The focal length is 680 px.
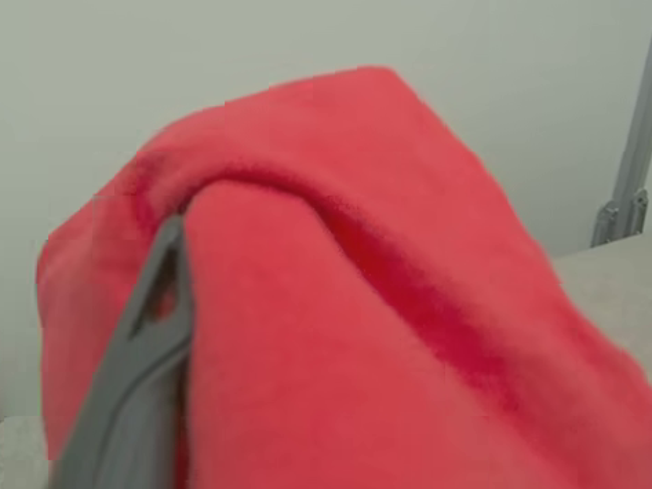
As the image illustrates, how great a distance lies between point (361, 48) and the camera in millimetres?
778

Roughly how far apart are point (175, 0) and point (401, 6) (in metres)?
0.283

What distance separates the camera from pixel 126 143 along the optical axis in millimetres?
666

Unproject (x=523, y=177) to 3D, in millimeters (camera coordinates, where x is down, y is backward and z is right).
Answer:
(-102, -1048, 287)

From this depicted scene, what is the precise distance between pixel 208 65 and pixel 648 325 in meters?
0.459

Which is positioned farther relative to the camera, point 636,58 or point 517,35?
point 636,58

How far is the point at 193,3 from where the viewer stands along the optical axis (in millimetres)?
643

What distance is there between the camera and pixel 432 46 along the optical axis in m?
0.838

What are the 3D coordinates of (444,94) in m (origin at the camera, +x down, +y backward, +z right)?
(-0.194, -0.883, 0.149)

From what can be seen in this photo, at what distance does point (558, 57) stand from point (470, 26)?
0.183 meters

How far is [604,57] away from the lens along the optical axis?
1.028m

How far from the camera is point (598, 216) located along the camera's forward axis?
1.207 meters

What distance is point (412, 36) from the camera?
2.673 feet

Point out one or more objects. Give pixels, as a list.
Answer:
- red garment (416,373)

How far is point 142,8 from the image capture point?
2.021 ft

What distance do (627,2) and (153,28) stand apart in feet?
2.343
